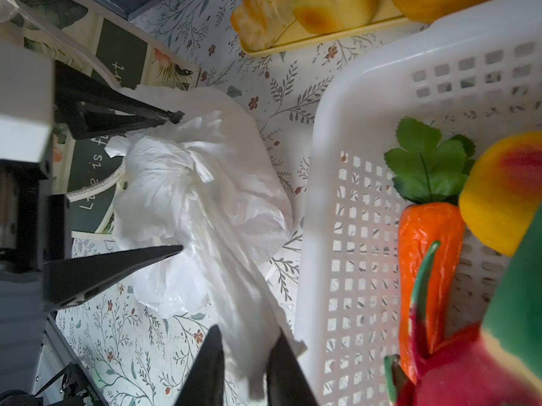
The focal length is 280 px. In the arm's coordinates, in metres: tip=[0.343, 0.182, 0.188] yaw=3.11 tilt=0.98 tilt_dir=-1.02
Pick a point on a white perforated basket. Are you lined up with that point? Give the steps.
White perforated basket: at (540, 58)
Going straight down, the gripper lands at: (341, 312)
Error right in the image ≈ 0.107 m
Error up in the image ≈ 0.109 m
Image right, in the arm's axes = (cos(yaw), sin(yaw)) = (cos(3.11), sin(3.11)) = (-1.000, 0.032)
Image up, in the arm's axes = (-sin(yaw), cos(yaw)) = (-0.032, -1.000)
Move = error right × image right + error up × image up = 0.107 × (-1.000, 0.032) + 0.109 × (-0.032, -1.000) = (-0.110, -0.106) m
New position = tip + move = (0.343, 0.182) + (-0.110, -0.106) = (0.233, 0.076) m
Distance to move = √((-0.110)² + (-0.106)²) = 0.153 m
Lined up (within 0.02 m)? 0.153 ≥ 0.02, so no
